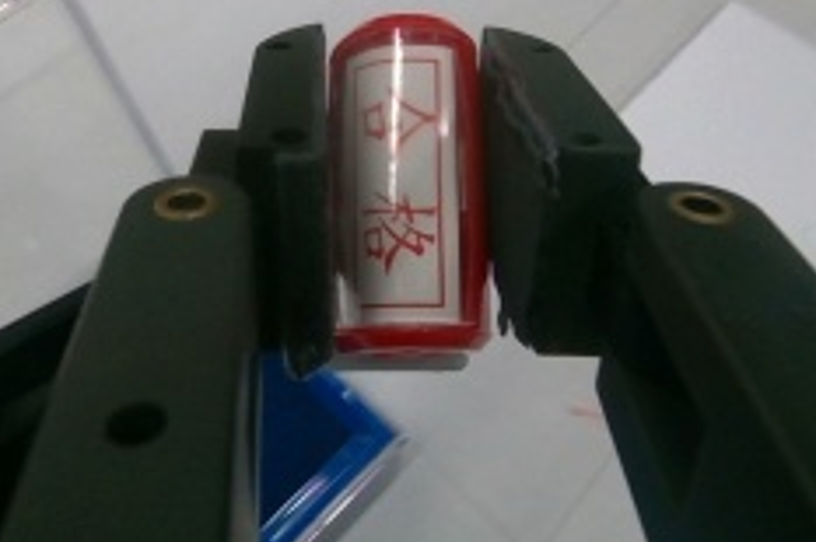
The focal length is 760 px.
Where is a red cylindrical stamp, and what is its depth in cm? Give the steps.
Position in the image: (404, 75)
Endpoints: (401, 15), (413, 350)
Size in pixels = √((413 − 401)² + (350 − 15)²) = 335 px
Actual size ≈ 4.6 cm
Distance from the camera = focal length × actual size / size in pixels = 760 × 4.6 / 335 = 10.4 cm
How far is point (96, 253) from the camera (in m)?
0.24
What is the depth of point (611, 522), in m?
0.20
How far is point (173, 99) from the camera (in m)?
0.27
